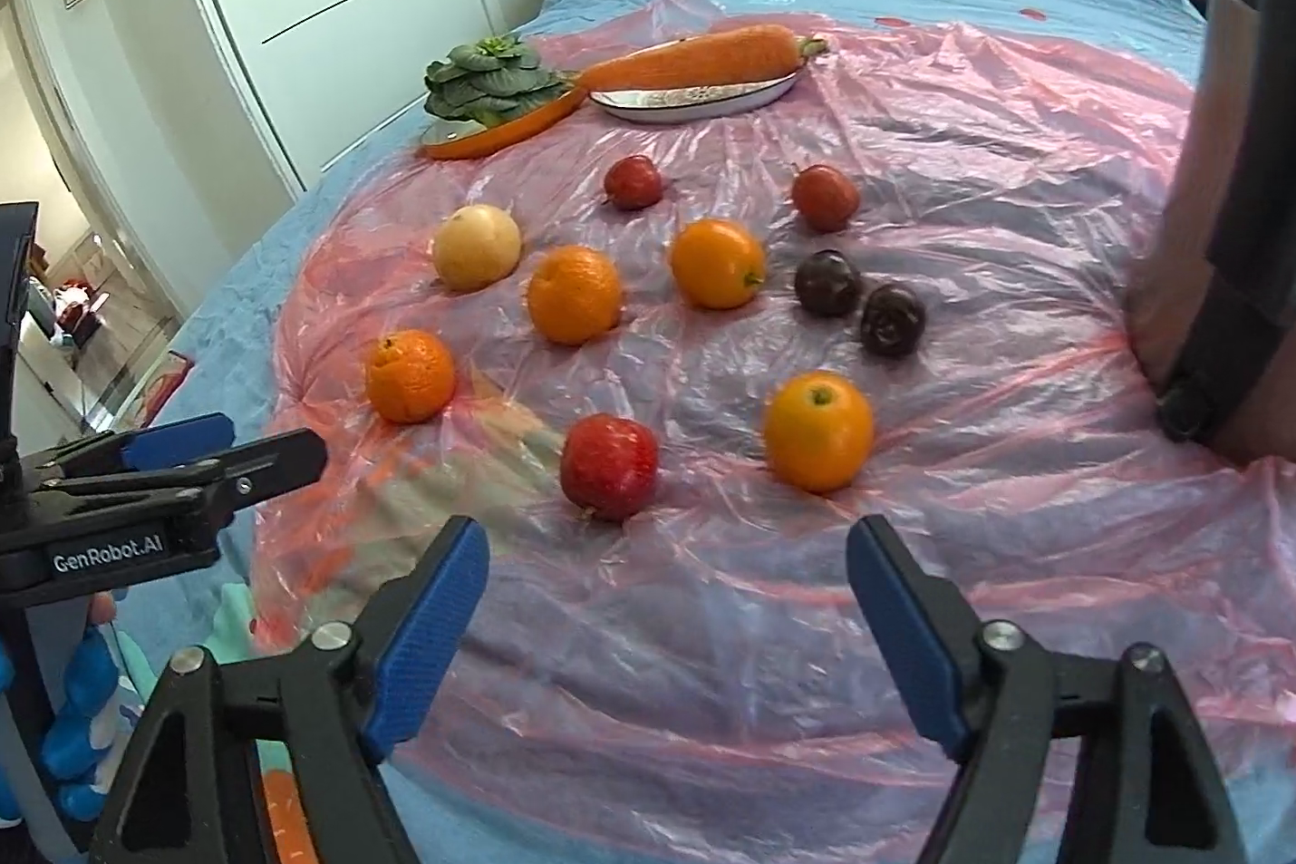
1. Dragging a cursor across the photo from the right edge to the left edge, which would it pass first, the orange at (x=817, y=432) or the red apple?
The orange
2. A box must be placed so both the red apple and the orange at (x=817, y=432) are to its left in the image. Which one should it sit just beside, the red apple or the orange at (x=817, y=432)?
The orange
